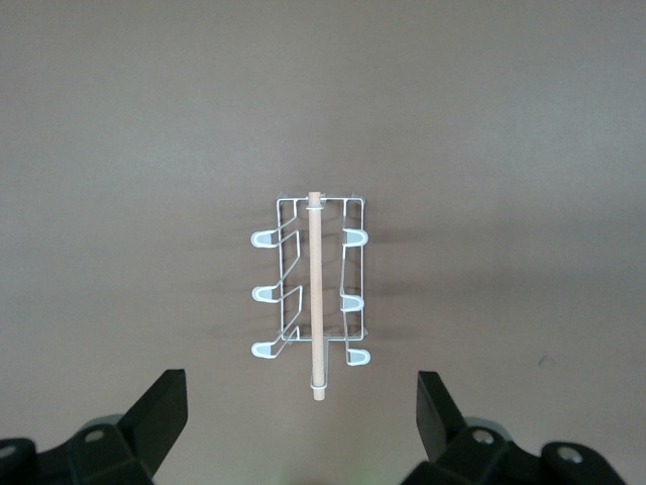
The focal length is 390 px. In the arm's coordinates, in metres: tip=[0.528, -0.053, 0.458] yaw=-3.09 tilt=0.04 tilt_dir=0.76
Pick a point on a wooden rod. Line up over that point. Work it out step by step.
Wooden rod: pixel (315, 196)
Spot straight below the gripper: (329, 252)
Gap right in the picture ≈ -0.010 m
Gap up in the picture ≈ 0.086 m
Picture right, in the arm's axes = (cos(yaw), sin(yaw)) = (cos(-3.09), sin(-3.09)) = (-0.999, -0.052)
Picture up, in the arm's axes = (-sin(yaw), cos(yaw)) = (0.052, -0.999)
Move = gap right × picture right + gap up × picture up = -0.010 × (-0.999, -0.052) + 0.086 × (0.052, -0.999) = (0.014, -0.085) m
New position = tip + move = (0.528, -0.053) + (0.014, -0.085) = (0.542, -0.138) m
Length of the move = √(0.014² + (-0.085)²) = 0.086 m
Already lined up (within 0.02 m)? 0.086 ≥ 0.02, so no
